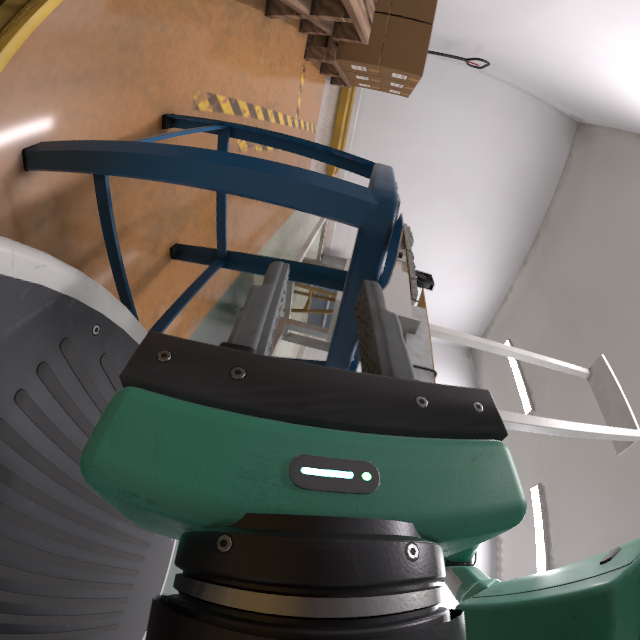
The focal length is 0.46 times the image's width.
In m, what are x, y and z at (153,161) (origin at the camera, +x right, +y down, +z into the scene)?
(-0.153, -0.146, 0.211)

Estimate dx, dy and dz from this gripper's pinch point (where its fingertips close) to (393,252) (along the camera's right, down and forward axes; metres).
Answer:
(0.052, -0.031, 0.044)

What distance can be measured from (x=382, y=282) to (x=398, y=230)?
4.7cm

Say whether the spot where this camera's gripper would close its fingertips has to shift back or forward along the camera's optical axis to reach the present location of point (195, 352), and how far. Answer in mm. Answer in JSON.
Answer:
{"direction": "back", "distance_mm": 90}

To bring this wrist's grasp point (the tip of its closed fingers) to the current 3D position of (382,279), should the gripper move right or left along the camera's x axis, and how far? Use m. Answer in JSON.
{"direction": "right", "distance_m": 0.050}

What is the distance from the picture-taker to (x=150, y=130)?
15.95 inches

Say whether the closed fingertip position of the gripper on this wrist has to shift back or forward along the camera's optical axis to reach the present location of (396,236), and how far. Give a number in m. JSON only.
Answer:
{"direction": "forward", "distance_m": 0.046}

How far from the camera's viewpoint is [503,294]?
12.349ft

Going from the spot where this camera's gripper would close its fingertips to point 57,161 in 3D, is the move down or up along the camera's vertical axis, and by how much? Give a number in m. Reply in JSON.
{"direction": "up", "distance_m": 0.158}

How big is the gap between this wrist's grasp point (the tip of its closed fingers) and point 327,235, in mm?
3838

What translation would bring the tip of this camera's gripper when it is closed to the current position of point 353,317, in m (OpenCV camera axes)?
(0.033, 0.016, 0.135)

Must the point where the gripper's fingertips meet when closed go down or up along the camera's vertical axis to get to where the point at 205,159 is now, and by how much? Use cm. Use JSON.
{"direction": "up", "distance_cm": 12.2}

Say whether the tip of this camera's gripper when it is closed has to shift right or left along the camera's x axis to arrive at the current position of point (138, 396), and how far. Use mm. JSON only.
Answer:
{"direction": "left", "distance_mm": 44}

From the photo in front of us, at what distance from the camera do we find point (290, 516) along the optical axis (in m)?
0.042

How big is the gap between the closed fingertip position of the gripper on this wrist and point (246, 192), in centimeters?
12.7

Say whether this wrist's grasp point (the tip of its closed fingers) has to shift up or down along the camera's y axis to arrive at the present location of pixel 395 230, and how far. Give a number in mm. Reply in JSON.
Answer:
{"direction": "up", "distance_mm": 53}

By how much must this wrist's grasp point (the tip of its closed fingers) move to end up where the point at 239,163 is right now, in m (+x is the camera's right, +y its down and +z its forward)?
(-0.071, -0.116, 0.058)

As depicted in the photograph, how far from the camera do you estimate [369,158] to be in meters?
3.089

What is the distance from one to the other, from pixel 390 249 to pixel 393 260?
0.035 metres
